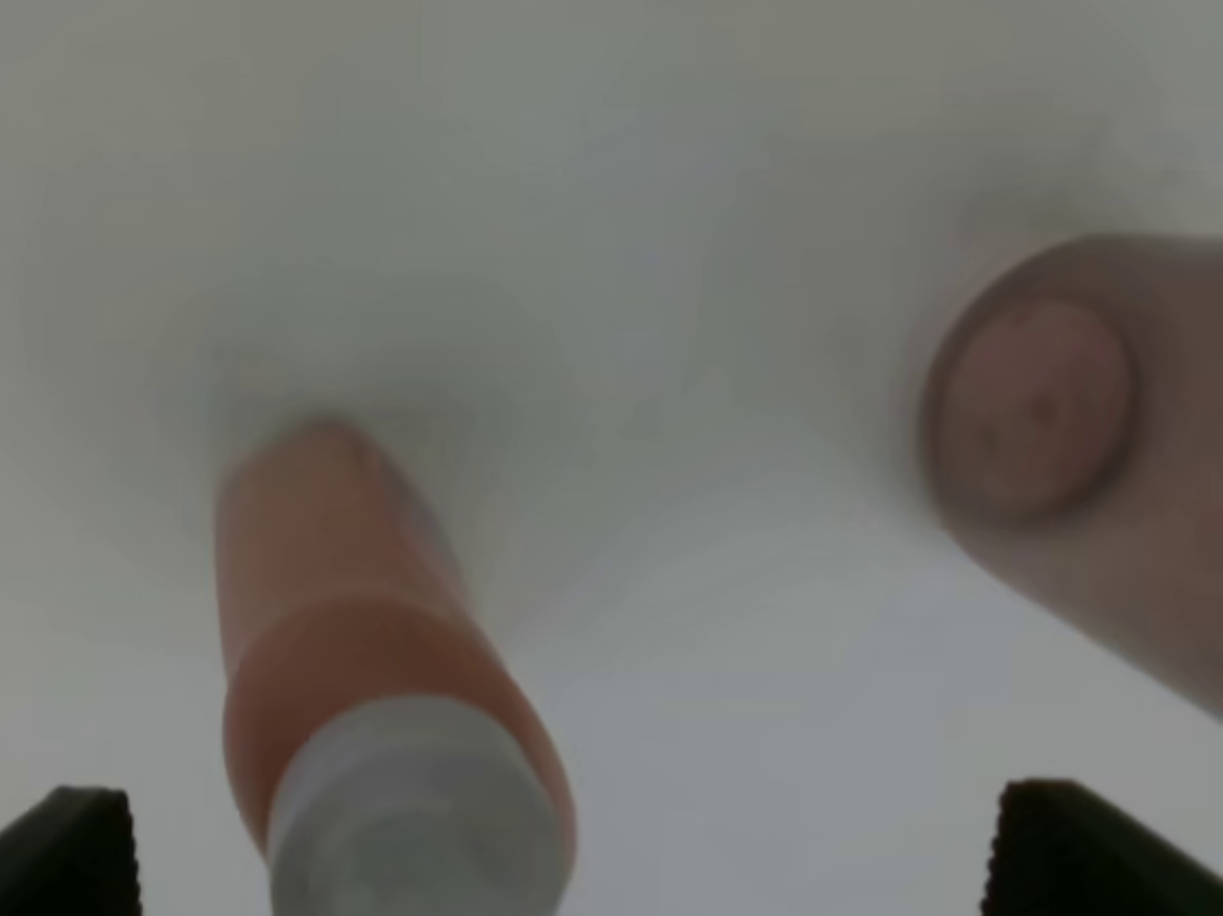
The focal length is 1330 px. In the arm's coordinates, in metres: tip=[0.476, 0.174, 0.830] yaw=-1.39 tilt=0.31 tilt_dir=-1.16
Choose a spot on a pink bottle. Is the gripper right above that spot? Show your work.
Pink bottle: at (348, 627)
Spot straight below the gripper: (570, 826)
Gap right in the picture ≈ -0.016 m
Gap up in the picture ≈ 0.012 m
Picture right, in the arm's axes = (cos(yaw), sin(yaw)) = (cos(-1.39), sin(-1.39)) = (0.180, -0.984)
Picture up, in the arm's axes = (-sin(yaw), cos(yaw)) = (0.984, 0.180)
Move = gap right · picture right + gap up · picture up = -0.016 · (0.180, -0.984) + 0.012 · (0.984, 0.180) = (0.009, 0.018) m
New position = tip + move = (0.476, 0.174) + (0.009, 0.018) = (0.485, 0.192) m
Distance to move = √(0.009² + 0.018²) = 0.02012 m
Lined up (within 0.02 m)? 0.02012 ≥ 0.02, so no
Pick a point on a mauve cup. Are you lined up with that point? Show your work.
Mauve cup: at (1048, 431)
Spot straight below the gripper: (570, 826)
Gap right in the picture ≈ 0.101 m
Gap up in the picture ≈ 0.011 m
Picture right, in the arm's axes = (cos(yaw), sin(yaw)) = (cos(-1.39), sin(-1.39)) = (0.180, -0.984)
Picture up, in the arm's axes = (-sin(yaw), cos(yaw)) = (0.984, 0.180)
Move = gap right · picture right + gap up · picture up = 0.101 · (0.180, -0.984) + 0.011 · (0.984, 0.180) = (0.029, -0.097) m
New position = tip + move = (0.476, 0.174) + (0.029, -0.097) = (0.505, 0.077) m
Distance to move = √(0.029² + (-0.097)²) = 0.101 m
Lined up (within 0.02 m)? 0.101 ≥ 0.02, so no
